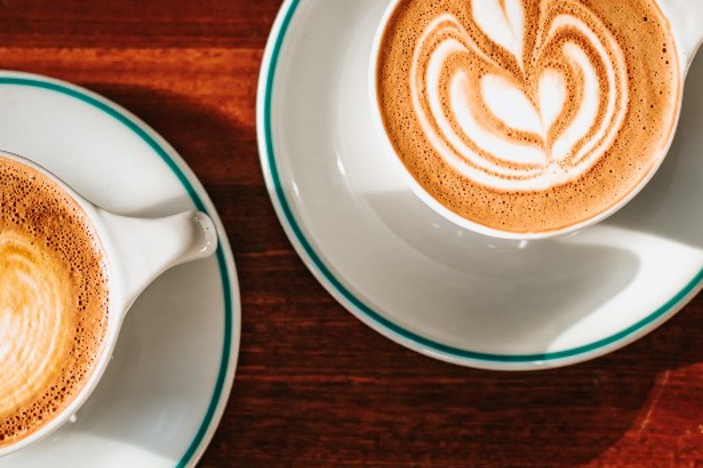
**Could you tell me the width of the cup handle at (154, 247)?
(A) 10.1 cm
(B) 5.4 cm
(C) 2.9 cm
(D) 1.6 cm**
(D) 1.6 cm

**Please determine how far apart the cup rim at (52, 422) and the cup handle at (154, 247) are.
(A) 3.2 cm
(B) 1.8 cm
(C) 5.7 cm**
(C) 5.7 cm

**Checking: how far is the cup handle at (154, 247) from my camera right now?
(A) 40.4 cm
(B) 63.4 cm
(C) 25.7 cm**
(A) 40.4 cm

